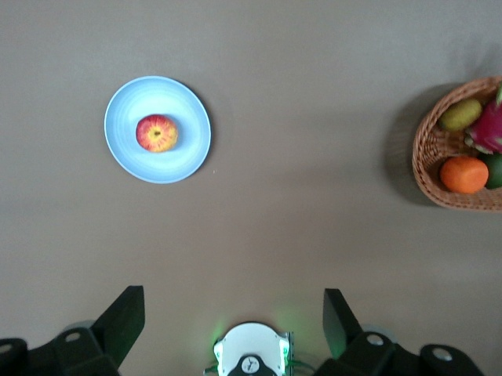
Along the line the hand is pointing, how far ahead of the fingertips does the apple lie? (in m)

0.37

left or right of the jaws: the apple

left

